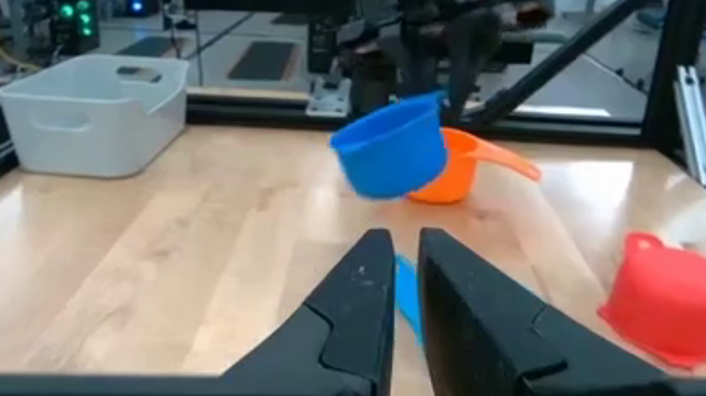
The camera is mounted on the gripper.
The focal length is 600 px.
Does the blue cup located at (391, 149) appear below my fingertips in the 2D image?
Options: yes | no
no
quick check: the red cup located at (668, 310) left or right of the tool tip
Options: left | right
right
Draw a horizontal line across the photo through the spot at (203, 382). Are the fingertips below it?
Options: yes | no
no
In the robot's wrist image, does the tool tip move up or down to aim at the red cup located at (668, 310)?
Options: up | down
down
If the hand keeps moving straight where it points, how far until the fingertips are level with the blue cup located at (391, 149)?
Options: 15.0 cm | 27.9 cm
27.9 cm
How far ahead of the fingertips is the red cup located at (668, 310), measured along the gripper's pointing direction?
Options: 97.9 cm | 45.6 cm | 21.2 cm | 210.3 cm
21.2 cm
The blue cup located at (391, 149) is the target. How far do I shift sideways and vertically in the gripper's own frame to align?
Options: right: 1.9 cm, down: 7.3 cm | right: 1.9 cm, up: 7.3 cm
right: 1.9 cm, down: 7.3 cm
